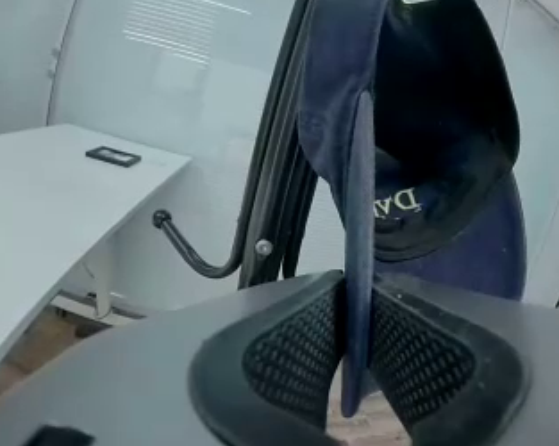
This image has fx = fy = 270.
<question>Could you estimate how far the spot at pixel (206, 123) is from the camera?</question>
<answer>105.8 cm, roughly.</answer>
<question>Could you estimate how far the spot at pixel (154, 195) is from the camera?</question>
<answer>73.2 cm, roughly.</answer>
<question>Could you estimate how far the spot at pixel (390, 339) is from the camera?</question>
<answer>9.2 cm, roughly.</answer>
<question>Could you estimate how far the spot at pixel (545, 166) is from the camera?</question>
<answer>122.6 cm, roughly.</answer>
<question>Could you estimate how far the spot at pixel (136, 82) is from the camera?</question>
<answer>97.3 cm, roughly.</answer>
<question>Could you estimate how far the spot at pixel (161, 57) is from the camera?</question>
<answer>93.5 cm, roughly.</answer>
